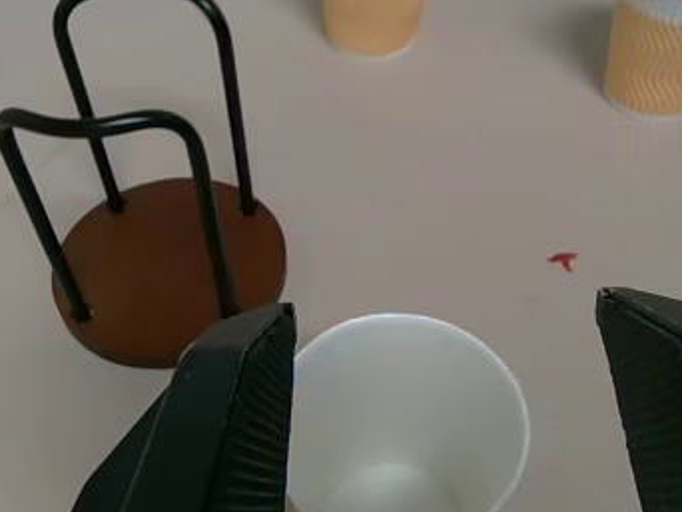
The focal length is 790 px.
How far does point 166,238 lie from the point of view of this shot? 34.0 cm.
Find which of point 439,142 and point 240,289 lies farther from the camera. Point 439,142.
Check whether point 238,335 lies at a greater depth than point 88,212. No.
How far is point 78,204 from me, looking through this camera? 36.0 cm.
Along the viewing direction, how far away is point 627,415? 9.5 cm.
